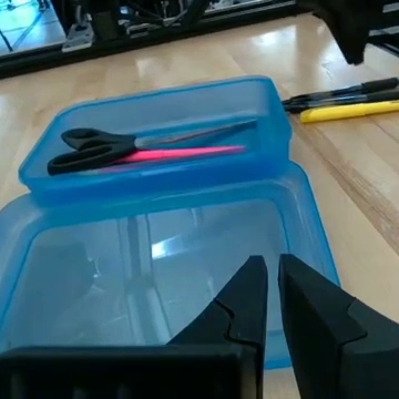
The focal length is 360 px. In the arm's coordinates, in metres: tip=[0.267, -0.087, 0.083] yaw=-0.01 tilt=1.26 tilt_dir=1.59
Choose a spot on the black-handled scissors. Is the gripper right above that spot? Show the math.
Black-handled scissors: at (115, 143)
Going straight down, the gripper lands at: (277, 397)
Gap right in the picture ≈ -0.125 m
Gap up in the picture ≈ 0.214 m
Picture right, in the arm's axes = (cos(yaw), sin(yaw)) = (cos(-0.01), sin(-0.01)) = (1.000, -0.010)
Picture up, in the arm's axes = (-sin(yaw), cos(yaw)) = (0.010, 1.000)
Move = gap right × picture right + gap up × picture up = -0.125 × (1.000, -0.010) + 0.214 × (0.010, 1.000) = (-0.123, 0.215) m
New position = tip + move = (0.267, -0.087) + (-0.123, 0.215) = (0.144, 0.128) m
Distance to move = √((-0.123)² + 0.215²) = 0.248 m
Lined up (within 0.02 m)? 0.248 ≥ 0.02, so no
